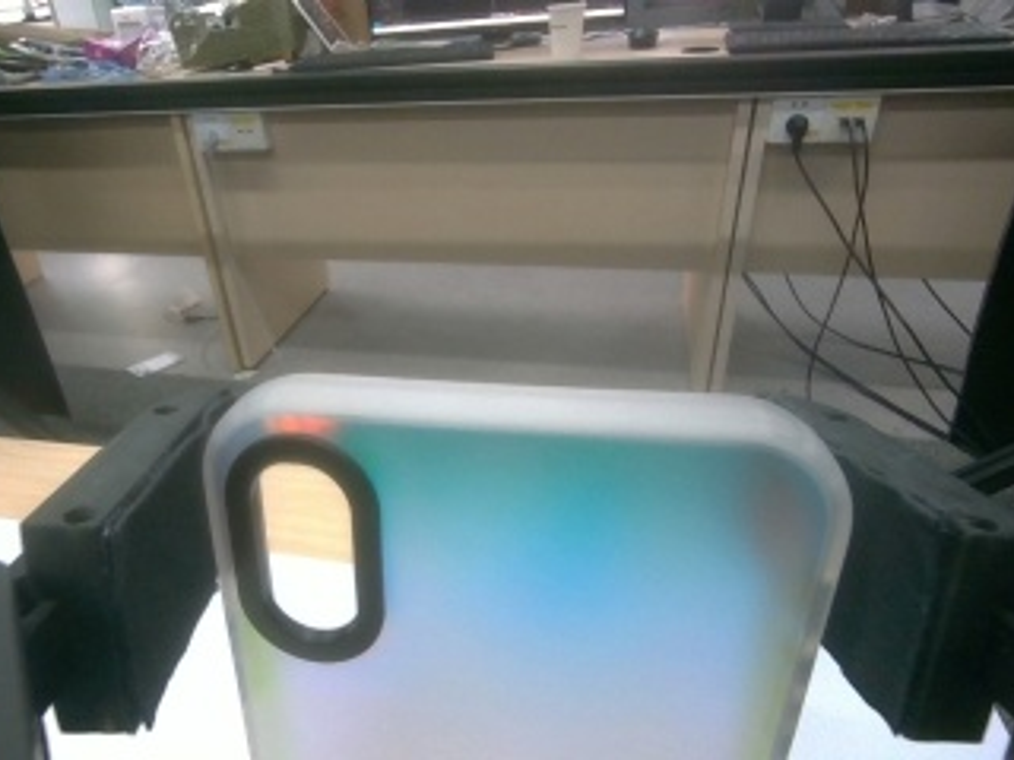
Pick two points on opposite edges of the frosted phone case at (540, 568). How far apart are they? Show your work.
Real size ≈ 7.0 cm
Opposite edges: (220, 568), (838, 568)
Size in pixels = 838 − 220 = 618 px
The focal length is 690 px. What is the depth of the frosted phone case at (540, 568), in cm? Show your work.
Distance = focal length × real size ÷ size in pixels = 690 × 7.0 ÷ 618 = 7.8 cm
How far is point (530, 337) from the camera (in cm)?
196.2
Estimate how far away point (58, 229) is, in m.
1.764
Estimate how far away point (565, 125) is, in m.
1.388
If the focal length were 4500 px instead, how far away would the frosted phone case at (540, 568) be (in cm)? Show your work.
Distance = focal length × real size ÷ size in pixels = 4500 × 7.0 ÷ 618 = 51.0 cm
